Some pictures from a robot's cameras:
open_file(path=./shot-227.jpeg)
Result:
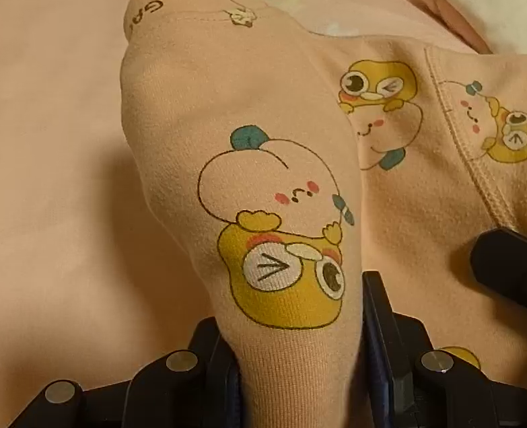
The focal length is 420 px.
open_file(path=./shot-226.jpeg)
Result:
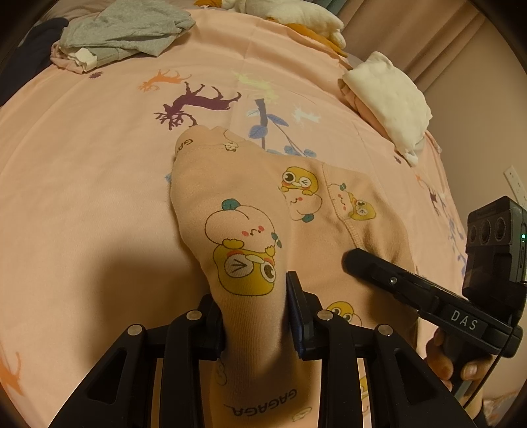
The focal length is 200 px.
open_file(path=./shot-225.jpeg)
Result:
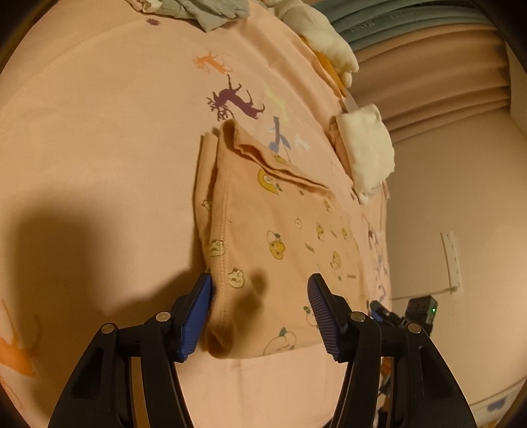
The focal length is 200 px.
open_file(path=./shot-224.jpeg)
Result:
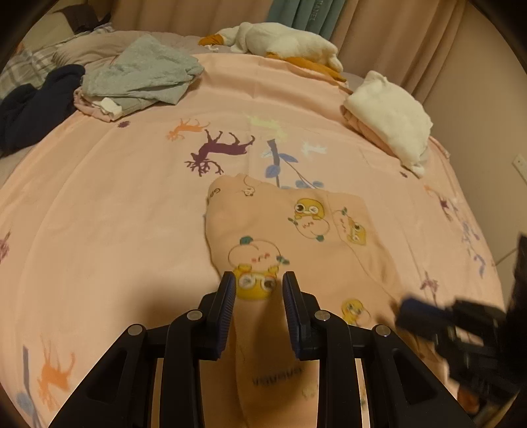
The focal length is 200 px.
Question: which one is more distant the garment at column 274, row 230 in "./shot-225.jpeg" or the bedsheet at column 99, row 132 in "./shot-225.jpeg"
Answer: Farther: the garment

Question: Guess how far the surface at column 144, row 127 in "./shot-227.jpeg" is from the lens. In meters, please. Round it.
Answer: Roughly 0.11 m.

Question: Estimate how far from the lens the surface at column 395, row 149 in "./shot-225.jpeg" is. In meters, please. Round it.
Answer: That's 1.35 m.

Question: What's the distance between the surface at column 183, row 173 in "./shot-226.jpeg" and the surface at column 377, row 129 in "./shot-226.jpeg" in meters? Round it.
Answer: 0.50 m or so.

